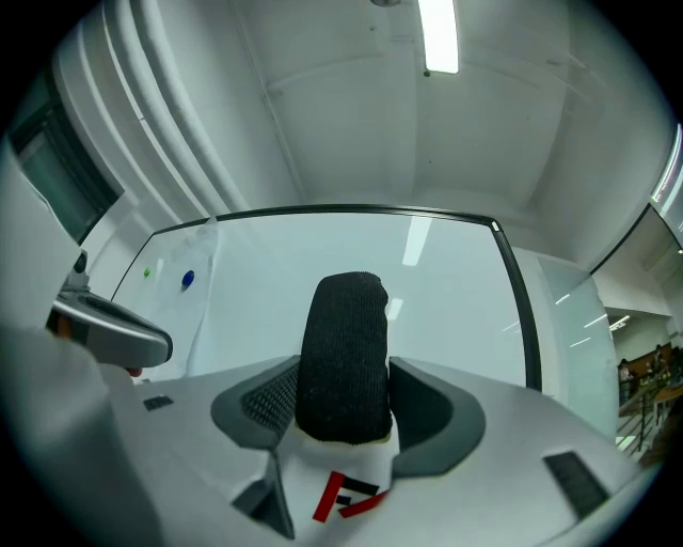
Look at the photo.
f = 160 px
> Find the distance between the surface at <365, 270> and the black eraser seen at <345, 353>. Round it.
Measured in 3D, the distance from the surface at <365, 270> to the black eraser seen at <345, 353> is 0.09 m.
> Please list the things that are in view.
A gripper, a black ribbed object, a whiteboard, green and blue round items, a grey device and a ceiling light.
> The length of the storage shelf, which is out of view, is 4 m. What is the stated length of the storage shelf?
4 m
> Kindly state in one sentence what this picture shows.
The picture shows a gripper with a black, ribbed object at its centre in front of a whiteboard in a white-walled room.
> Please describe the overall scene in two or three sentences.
A wide-angle view shows a pale gripper in the foreground with a black, ribbed object at its centre, facing a dark-framed whiteboard. A green and a blue round item are on the left side of the board, and a grey device is visible at the left. The room has white walls and a white ceiling with a bright, elongated light.
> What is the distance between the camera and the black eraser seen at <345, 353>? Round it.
The black eraser seen at <345, 353> appears at a camera distance of 0.10 m.
